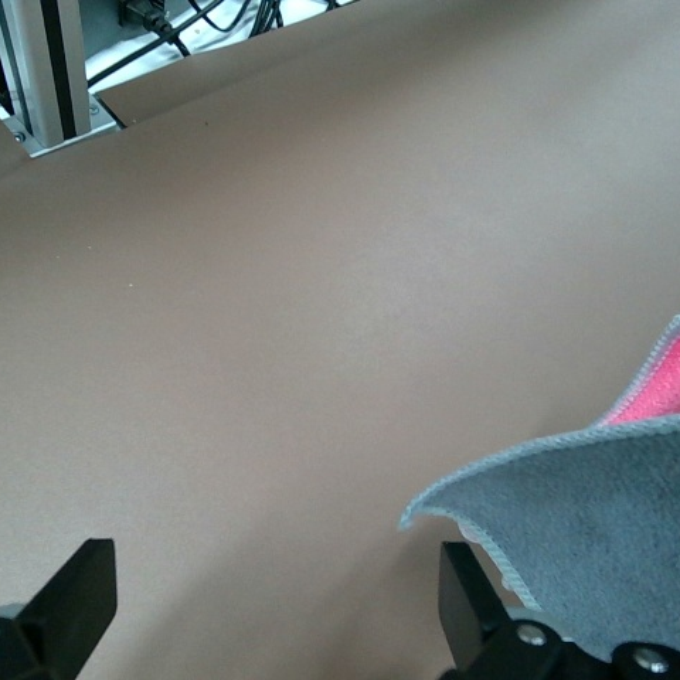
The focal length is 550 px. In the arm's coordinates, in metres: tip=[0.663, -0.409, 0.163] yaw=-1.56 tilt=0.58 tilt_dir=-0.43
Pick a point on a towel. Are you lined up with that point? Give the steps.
Towel: at (619, 524)
Spot straight below the gripper: (218, 576)
Gap right in the picture ≈ 0.106 m
Gap up in the picture ≈ 0.007 m
Picture right, in the arm's axes = (cos(yaw), sin(yaw)) = (cos(-1.56), sin(-1.56)) = (0.011, -1.000)
Picture up, in the arm's axes = (-sin(yaw), cos(yaw)) = (1.000, 0.011)
Move = gap right × picture right + gap up × picture up = 0.106 × (0.011, -1.000) + 0.007 × (1.000, 0.011) = (0.008, -0.106) m
Target = tip + move = (0.663, -0.409) + (0.008, -0.106) = (0.671, -0.515) m
Distance to move = √(0.008² + (-0.106)²) = 0.106 m
Lined up (within 0.02 m)? 0.106 ≥ 0.02, so no
